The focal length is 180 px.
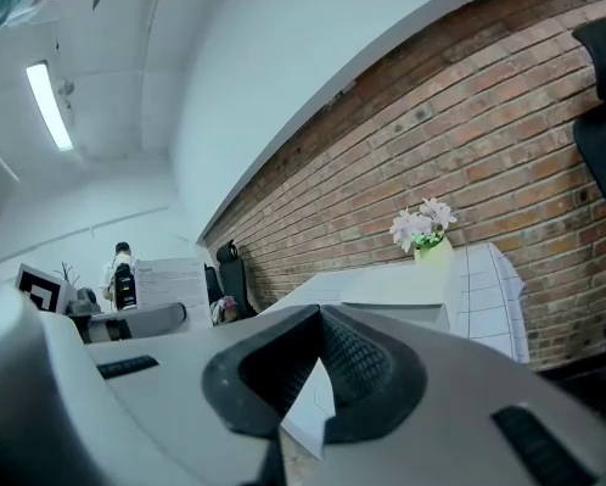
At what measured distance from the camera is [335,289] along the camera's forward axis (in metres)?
0.71

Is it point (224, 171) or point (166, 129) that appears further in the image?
point (166, 129)

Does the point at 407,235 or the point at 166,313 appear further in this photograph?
the point at 407,235

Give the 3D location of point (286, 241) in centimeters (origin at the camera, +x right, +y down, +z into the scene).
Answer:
(-10.3, -0.7, 115.6)

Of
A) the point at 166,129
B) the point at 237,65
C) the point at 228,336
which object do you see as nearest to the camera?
the point at 228,336

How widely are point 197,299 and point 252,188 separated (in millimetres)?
1140

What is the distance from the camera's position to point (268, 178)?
1.07 m

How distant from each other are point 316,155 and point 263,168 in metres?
0.45

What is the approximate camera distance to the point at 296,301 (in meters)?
0.77

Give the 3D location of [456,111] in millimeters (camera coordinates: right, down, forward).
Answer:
(444, -368, 345)

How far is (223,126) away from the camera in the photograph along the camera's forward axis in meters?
1.01

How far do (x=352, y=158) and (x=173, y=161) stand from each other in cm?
309.0

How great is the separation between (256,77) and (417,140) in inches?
30.89

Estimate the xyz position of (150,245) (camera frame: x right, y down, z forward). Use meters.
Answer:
(-2.334, 0.099, 2.425)

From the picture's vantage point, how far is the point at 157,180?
8.584 ft

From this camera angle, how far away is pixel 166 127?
2.18 metres

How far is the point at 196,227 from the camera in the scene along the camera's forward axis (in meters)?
2.31

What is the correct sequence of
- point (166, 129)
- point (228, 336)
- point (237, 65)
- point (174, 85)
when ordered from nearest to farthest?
point (228, 336) < point (237, 65) < point (174, 85) < point (166, 129)

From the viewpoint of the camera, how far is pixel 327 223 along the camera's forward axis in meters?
0.86

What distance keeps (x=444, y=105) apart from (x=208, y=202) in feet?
5.97

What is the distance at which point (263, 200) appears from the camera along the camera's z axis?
1.19 meters

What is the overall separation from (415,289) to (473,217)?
1.173 ft

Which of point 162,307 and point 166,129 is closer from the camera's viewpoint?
point 162,307
